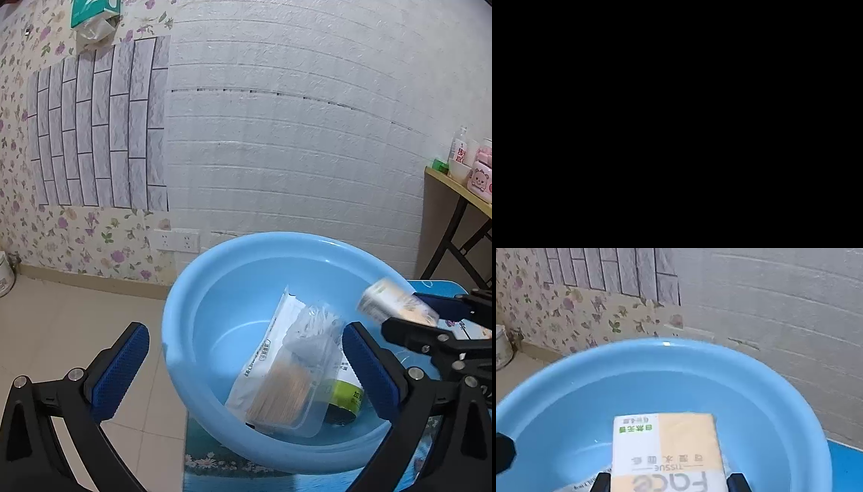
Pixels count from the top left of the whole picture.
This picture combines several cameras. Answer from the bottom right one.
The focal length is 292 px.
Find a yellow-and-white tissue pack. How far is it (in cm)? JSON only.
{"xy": [669, 486], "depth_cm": 10.7}
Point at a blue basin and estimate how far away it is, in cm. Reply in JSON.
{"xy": [788, 410], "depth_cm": 19.9}
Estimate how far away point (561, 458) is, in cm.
26.8
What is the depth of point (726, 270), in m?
0.655
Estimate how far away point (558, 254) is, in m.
0.929
